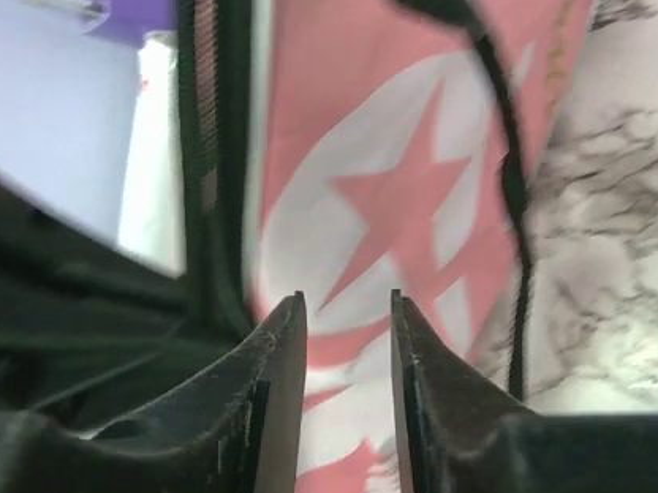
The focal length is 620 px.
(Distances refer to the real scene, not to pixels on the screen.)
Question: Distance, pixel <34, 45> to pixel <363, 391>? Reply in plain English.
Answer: Roughly 57.7 cm in a straight line.

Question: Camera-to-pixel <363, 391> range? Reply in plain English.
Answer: About 24.1 cm from the camera.

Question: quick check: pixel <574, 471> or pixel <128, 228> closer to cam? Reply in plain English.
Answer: pixel <574, 471>

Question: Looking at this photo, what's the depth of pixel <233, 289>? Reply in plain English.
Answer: Approximately 18.0 cm.

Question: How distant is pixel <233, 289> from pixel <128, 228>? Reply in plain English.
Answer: roughly 43.1 cm

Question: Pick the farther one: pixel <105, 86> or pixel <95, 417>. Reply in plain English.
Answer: Probably pixel <105, 86>.

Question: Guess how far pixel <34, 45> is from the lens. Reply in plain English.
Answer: 64.8 cm.

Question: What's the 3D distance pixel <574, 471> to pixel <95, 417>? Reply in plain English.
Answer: Close to 20.3 cm.

